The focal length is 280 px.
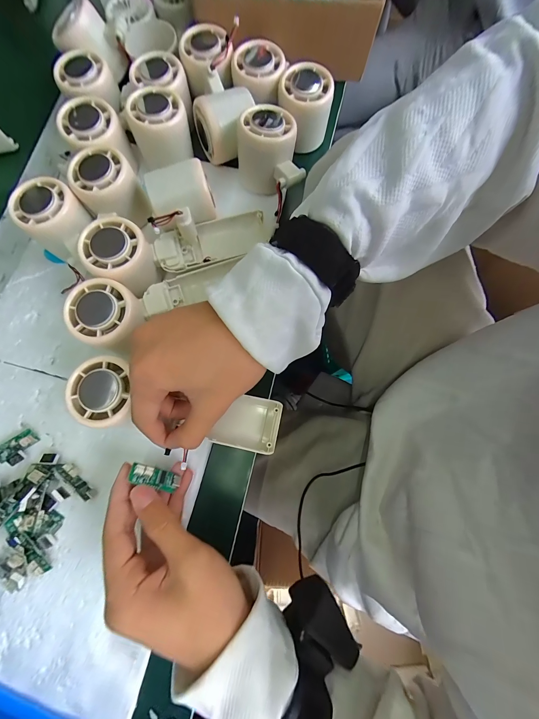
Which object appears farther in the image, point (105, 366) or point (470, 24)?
point (470, 24)

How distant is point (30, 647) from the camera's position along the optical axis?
0.746ft

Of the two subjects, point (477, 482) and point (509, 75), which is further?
point (477, 482)

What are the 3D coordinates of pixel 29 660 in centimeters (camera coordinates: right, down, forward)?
(-19.3, 24.2, 22.7)

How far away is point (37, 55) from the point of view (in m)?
0.395

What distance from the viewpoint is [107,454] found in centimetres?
25.4

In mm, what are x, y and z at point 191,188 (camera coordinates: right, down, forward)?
(-68, -150, 247)

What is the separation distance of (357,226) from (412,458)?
9.02 inches

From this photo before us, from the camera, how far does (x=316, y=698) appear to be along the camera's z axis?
0.185 m

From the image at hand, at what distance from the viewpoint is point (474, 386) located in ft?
0.829

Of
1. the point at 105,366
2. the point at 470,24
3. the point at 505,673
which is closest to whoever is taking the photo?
the point at 505,673

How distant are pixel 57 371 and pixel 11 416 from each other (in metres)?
0.054

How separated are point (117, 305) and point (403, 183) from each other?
21.7cm

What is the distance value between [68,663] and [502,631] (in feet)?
1.030

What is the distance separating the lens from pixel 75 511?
0.248 m

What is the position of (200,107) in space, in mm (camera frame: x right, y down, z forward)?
(-67, -244, 273)

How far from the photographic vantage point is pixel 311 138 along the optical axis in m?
0.313

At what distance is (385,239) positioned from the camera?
0.170 metres

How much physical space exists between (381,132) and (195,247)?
17.4cm

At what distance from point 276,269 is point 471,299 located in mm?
208

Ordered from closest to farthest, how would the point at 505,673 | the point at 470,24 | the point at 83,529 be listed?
the point at 505,673
the point at 83,529
the point at 470,24

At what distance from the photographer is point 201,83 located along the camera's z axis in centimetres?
29.7

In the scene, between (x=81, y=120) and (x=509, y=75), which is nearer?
(x=509, y=75)
